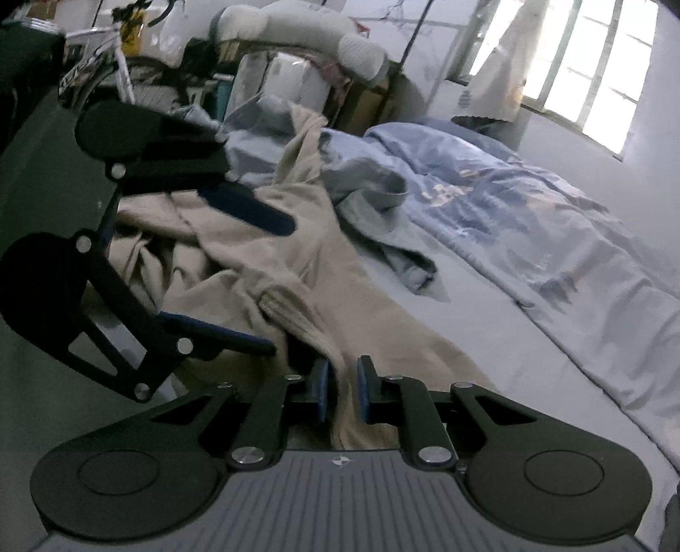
How far is pixel [133, 235] from me, looking through this camera? Use centimetres. Format: JSON
=> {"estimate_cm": 21.2}
Now find how far pixel [505, 102] is from pixel [537, 406]. Use centimetres. Format: JSON
=> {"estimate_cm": 123.3}
How far does the camera sit from pixel [505, 102]? Use centimetres. Format: JSON
=> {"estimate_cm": 100.3}
Need the closer of pixel [372, 156] and pixel [537, 406] to the camera. Format: JSON
=> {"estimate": "pixel [537, 406]"}
